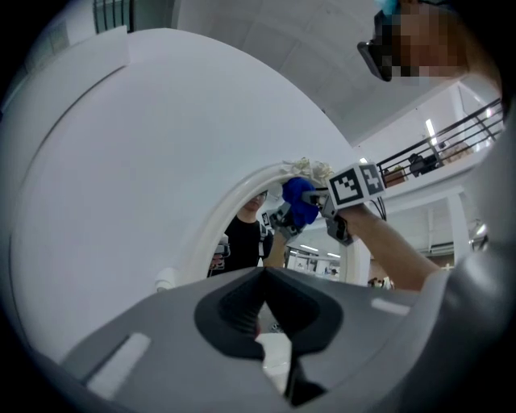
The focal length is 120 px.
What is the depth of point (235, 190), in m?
0.240
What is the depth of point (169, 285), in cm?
15.4
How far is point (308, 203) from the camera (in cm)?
29.3
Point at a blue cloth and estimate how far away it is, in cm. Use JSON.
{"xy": [305, 213], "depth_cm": 30.6}
